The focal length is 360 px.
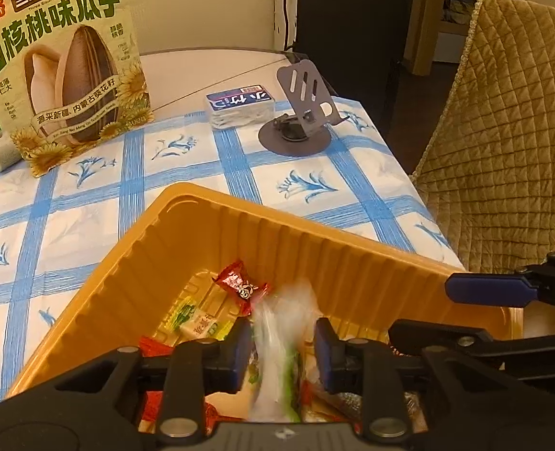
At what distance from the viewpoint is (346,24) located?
29.34 inches

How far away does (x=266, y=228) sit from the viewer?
253 mm

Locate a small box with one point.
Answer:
(241, 103)

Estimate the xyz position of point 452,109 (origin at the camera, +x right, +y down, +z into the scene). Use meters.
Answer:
(0.383, -0.259, 0.693)

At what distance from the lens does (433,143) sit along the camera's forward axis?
77.6cm

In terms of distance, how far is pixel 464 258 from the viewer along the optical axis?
28.04 inches

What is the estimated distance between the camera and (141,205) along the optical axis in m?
0.35

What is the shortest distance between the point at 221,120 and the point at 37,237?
0.859ft

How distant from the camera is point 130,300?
0.767 ft

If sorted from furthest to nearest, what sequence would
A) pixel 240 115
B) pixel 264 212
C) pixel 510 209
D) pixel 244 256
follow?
1. pixel 510 209
2. pixel 240 115
3. pixel 244 256
4. pixel 264 212

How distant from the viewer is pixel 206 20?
0.95 meters

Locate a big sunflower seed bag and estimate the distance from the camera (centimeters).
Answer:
(59, 64), 32.9 centimeters

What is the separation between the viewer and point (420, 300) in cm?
23.1

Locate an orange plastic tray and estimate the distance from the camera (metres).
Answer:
(341, 246), 0.236 metres

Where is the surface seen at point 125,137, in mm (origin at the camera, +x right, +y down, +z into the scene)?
(-204, -120, 441)

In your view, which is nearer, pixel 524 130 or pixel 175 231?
pixel 175 231

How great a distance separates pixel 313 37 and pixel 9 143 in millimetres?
675

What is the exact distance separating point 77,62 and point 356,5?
644mm

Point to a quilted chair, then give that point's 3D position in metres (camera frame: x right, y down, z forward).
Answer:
[533,127], at (0.470, -0.187, 0.520)

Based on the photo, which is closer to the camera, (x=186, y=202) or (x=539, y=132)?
(x=186, y=202)

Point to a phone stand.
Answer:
(298,103)

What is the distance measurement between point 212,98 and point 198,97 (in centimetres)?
7.8
